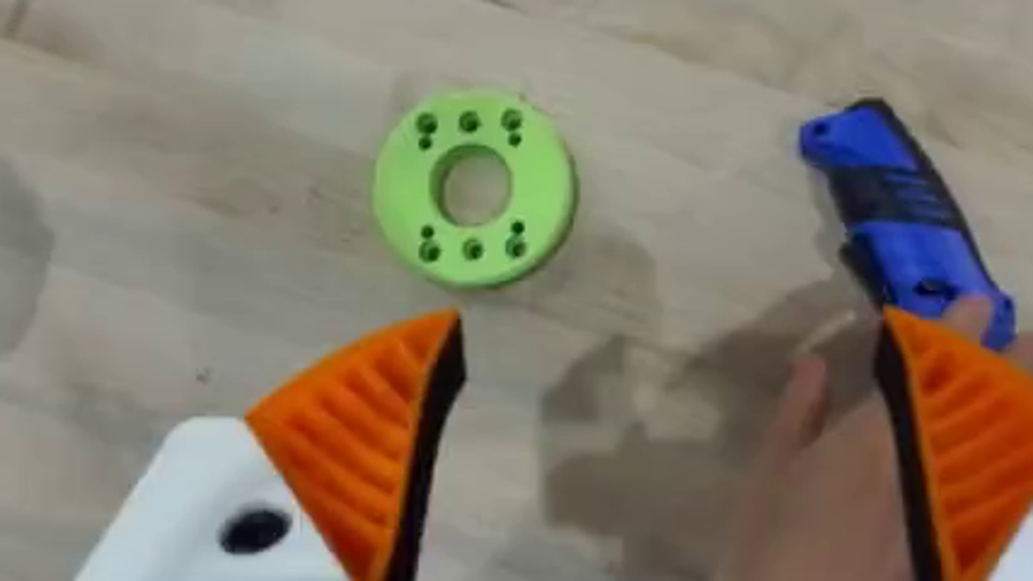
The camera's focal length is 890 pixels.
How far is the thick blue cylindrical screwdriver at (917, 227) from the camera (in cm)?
35.3
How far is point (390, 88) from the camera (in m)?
0.393
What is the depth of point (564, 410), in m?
0.411
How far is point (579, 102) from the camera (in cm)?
39.8
